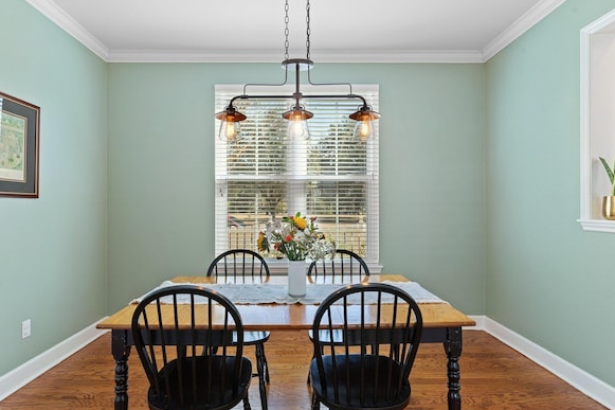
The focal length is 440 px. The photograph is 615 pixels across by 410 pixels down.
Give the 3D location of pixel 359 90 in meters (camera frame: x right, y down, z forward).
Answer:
(0.49, -1.09, 4.25)

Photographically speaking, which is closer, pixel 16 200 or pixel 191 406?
pixel 191 406

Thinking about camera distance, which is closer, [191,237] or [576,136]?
[576,136]

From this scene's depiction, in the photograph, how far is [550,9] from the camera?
323 centimetres

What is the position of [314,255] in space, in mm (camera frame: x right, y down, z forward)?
(39, 271, 2364)

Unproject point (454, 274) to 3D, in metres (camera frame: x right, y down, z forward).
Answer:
(1.41, 0.67, 4.29)

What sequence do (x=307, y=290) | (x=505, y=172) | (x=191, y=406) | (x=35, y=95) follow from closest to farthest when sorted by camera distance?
1. (x=191, y=406)
2. (x=307, y=290)
3. (x=35, y=95)
4. (x=505, y=172)

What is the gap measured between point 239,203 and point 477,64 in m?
2.65

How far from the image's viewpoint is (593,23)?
9.18ft

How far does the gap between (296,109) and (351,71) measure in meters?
2.07

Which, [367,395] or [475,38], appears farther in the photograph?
[475,38]

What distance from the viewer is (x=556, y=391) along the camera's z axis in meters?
2.86

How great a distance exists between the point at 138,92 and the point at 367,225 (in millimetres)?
2525

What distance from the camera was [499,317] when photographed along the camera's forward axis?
403cm

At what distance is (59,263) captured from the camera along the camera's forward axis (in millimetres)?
3371

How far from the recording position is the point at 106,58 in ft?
13.6

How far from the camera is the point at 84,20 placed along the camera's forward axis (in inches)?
138

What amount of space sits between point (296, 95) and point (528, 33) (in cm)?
228

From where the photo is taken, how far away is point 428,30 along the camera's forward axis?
12.4 feet

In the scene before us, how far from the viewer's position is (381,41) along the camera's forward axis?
4012 mm

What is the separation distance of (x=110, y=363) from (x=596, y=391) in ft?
10.8

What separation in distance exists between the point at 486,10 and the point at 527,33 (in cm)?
43

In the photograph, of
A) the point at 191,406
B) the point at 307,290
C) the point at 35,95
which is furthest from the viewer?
the point at 35,95
